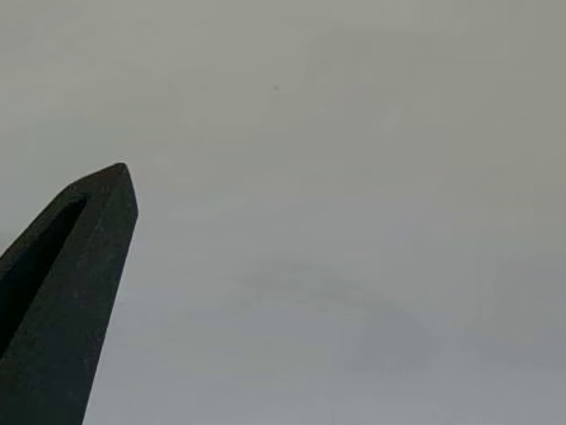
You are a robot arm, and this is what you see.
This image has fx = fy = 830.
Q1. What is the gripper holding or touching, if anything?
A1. The visible finger doesn't appear to be holding or touching anything.

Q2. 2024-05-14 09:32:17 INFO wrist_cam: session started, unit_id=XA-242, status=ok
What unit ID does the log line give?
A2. XA-242

Q3. Distance to pixel (191, 164) exceeds distance to pixel (539, 423) by how much in inches?
A3. Approximately 4.9 inches.

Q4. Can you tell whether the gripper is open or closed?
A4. Only one finger is in view, so it isn't clear whether the gripper is open or closed.

Q5. Now determine: the white table at (386, 332) or pixel (487, 57), which is farther from the camera?
A5. Pixel (487, 57).

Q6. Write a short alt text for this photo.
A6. Dark gripper finger against a plain pale surface

